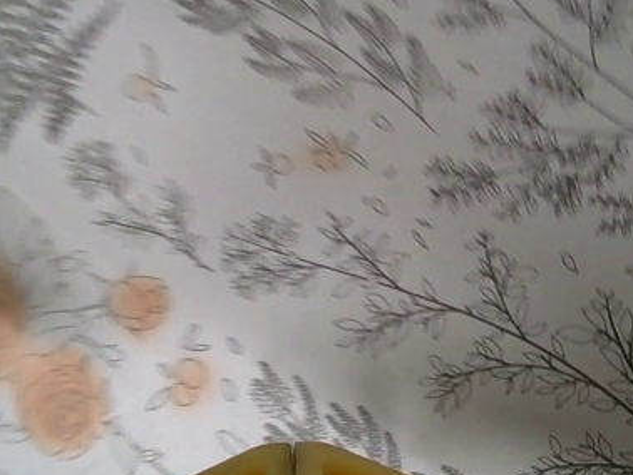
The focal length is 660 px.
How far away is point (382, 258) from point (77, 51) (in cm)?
11.7

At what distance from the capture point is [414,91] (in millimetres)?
181

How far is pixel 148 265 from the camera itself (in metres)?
0.190

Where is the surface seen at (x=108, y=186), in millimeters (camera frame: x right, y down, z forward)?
(-63, -16, 196)

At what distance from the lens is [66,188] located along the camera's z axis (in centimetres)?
19.8

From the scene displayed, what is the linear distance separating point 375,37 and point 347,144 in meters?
0.032

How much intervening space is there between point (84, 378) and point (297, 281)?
70 mm

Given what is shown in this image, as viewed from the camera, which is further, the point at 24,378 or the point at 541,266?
the point at 24,378

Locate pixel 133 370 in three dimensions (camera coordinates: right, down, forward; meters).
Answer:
(-0.053, 0.038, 0.187)

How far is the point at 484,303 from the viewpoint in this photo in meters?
0.171

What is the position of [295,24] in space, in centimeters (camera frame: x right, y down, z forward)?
(-0.6, -6.2, 19.0)

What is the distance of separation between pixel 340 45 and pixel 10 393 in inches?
5.62

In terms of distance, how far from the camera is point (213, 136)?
0.191 meters

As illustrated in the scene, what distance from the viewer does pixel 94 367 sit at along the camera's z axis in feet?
0.622

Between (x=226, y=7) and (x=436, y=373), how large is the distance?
4.81 inches

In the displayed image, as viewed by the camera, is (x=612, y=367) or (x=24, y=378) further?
(x=24, y=378)

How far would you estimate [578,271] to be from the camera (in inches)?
6.60

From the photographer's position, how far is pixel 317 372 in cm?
17.7

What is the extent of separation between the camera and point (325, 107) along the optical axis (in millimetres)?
185

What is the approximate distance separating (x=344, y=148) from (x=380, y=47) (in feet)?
0.100
